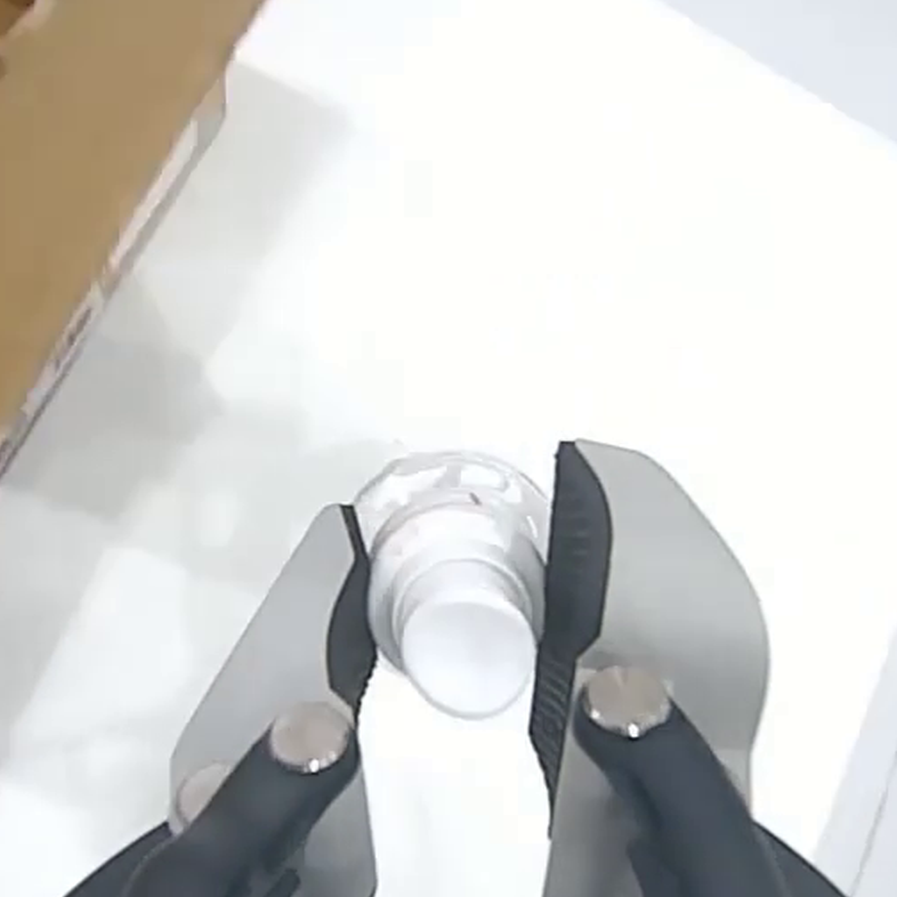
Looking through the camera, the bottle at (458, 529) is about 115 mm away.
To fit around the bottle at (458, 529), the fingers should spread 23 mm.
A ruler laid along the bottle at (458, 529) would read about 35 mm.
